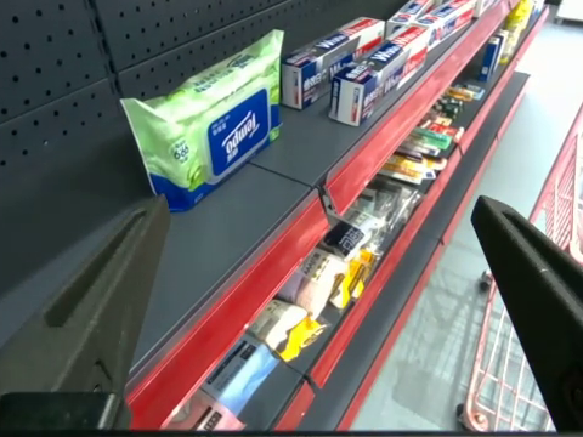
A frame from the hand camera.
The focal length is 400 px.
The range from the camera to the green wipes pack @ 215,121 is 14.4 inches.
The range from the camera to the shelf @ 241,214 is 15.1 inches.
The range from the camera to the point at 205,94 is 14.2 inches.
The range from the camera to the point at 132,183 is 17.1 inches.
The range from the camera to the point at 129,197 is 16.4 inches.
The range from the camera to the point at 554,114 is 89.2 inches.
